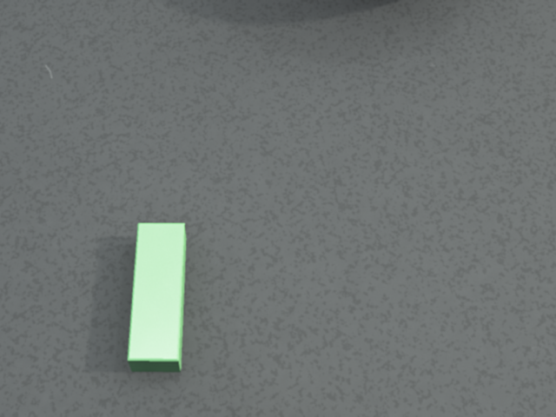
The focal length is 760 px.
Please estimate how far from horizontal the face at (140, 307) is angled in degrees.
0
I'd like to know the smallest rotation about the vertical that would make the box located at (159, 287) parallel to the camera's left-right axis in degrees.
89
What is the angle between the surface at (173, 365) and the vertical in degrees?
0
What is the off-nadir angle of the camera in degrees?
30
